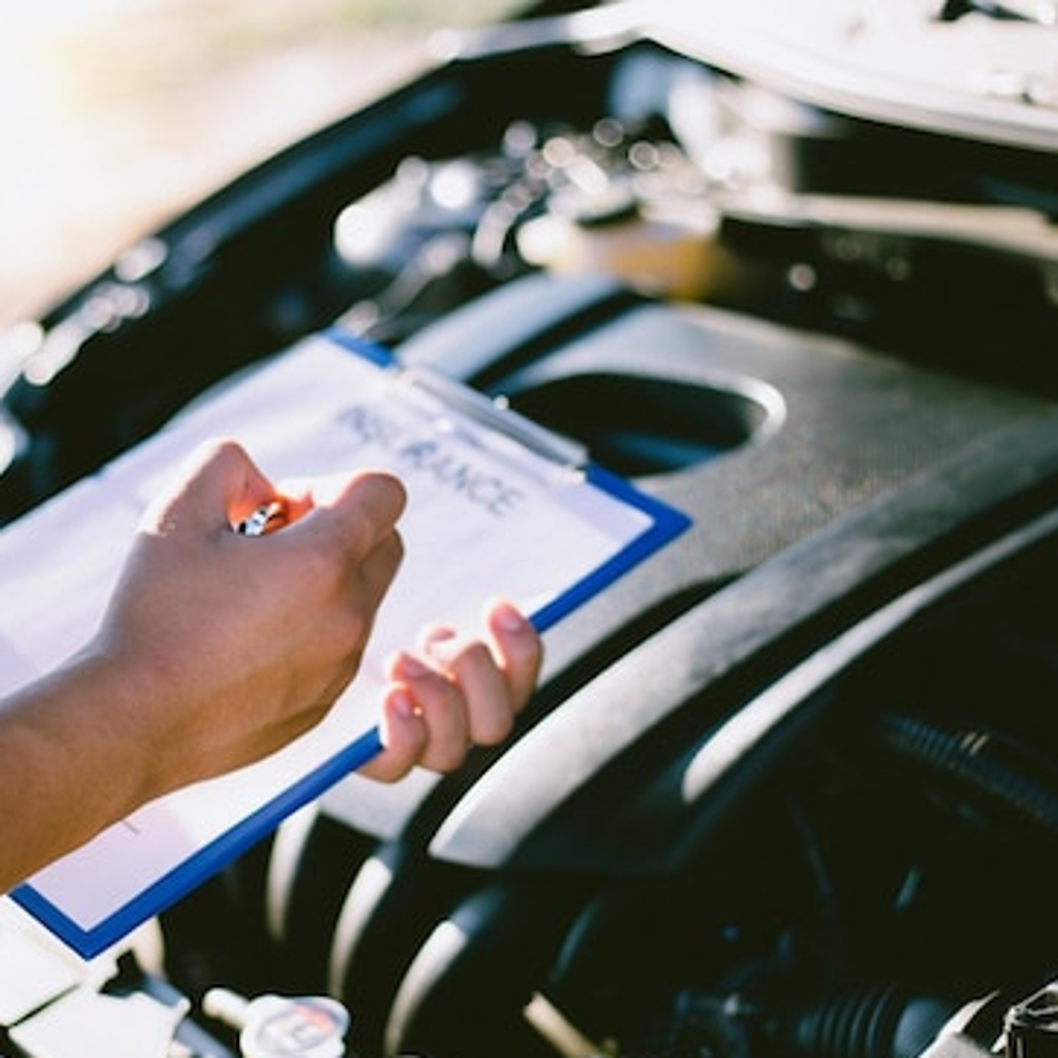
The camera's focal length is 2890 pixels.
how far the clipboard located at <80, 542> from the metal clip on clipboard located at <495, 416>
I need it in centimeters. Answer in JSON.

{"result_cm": 17.6}

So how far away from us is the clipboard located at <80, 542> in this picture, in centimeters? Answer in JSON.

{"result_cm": 114.6}

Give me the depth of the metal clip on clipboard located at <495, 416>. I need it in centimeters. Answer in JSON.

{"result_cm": 117.9}

